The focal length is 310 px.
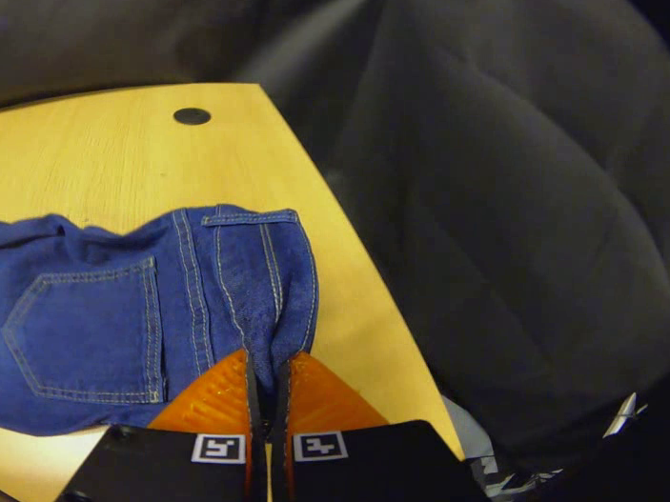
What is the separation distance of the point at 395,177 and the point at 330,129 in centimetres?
18.9

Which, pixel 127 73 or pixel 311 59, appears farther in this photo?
pixel 311 59

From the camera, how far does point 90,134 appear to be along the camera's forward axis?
27.6cm

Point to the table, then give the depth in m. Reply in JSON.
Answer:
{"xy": [39, 156], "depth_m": 0.223}

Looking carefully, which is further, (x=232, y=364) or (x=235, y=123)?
(x=235, y=123)

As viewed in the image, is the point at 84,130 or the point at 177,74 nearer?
the point at 84,130

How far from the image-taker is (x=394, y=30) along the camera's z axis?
0.455 metres

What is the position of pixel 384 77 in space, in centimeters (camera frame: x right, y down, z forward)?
(11.8, -38.0, 51.8)

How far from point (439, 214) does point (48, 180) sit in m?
0.604

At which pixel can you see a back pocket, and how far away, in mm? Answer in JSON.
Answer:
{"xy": [91, 329], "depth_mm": 153}

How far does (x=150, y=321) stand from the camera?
0.581ft

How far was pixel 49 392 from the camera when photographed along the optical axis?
0.110 meters

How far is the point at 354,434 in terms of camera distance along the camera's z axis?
0.236 ft

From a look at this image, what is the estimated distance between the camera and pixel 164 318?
18.2cm

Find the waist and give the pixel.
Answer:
(277,319)

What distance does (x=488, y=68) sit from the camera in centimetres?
38.1

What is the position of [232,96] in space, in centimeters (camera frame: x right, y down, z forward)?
(-15.9, -28.9, 42.7)

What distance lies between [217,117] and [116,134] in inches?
5.90

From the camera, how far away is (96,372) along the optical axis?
138mm

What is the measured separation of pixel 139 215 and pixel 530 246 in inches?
20.85
